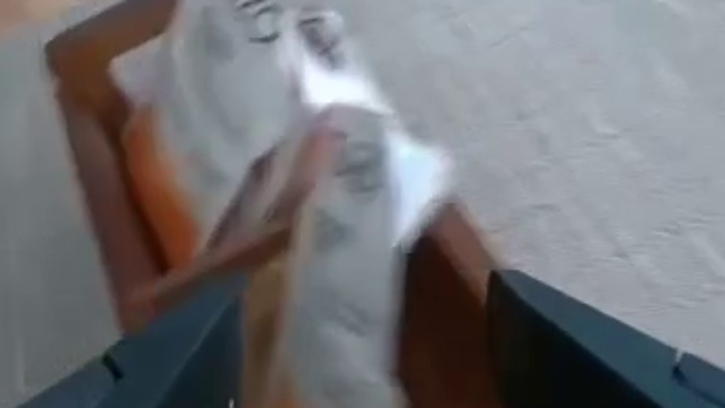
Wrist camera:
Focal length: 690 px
Prompt: Along the tool's pointing axis, how far past the tip is the upright white-and-orange sachet seen at (x=333, y=273)? No need to be exact.
Response: 2 centimeters

